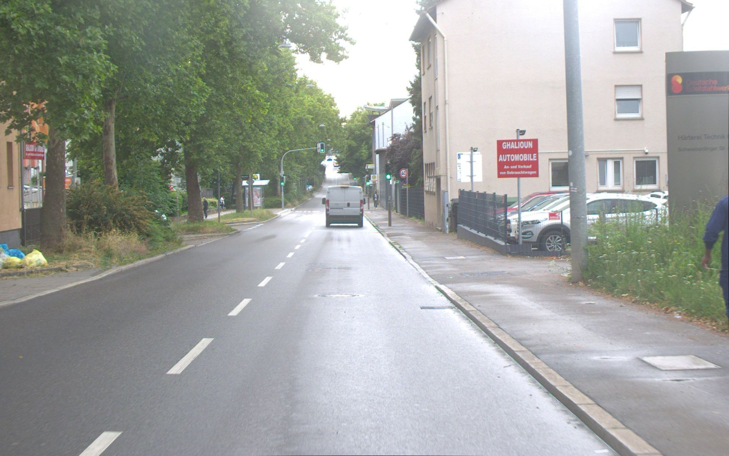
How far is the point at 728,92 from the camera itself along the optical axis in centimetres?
2195

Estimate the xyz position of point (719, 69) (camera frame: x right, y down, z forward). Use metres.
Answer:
(6.03, -2.57, 21.94)

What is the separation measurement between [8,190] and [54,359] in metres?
32.5

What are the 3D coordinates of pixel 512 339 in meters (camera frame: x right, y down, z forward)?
(1.64, 1.25, 14.11)

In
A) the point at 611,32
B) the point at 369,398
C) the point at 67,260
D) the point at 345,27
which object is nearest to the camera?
the point at 369,398

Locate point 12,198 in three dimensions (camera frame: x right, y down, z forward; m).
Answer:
(-12.02, -0.86, 44.76)

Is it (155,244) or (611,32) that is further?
(611,32)

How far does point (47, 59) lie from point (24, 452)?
17.9 metres

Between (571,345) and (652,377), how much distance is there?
2.28m

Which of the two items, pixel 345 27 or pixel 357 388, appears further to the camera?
pixel 345 27

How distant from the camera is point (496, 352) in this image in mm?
13435

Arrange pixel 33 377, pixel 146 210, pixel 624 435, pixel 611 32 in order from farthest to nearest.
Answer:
1. pixel 611 32
2. pixel 146 210
3. pixel 33 377
4. pixel 624 435

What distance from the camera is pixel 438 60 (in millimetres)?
62372

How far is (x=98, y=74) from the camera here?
25460mm

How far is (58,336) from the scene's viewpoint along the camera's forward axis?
14.8 metres

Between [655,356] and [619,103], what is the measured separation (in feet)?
145

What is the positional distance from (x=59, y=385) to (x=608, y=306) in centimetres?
909

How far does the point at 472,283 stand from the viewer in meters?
23.9

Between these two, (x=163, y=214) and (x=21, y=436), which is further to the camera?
(x=163, y=214)

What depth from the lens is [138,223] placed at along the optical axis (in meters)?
34.8

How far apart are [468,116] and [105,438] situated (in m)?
47.5

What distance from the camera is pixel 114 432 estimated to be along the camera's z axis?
28.7 feet

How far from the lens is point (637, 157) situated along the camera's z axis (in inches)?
2186
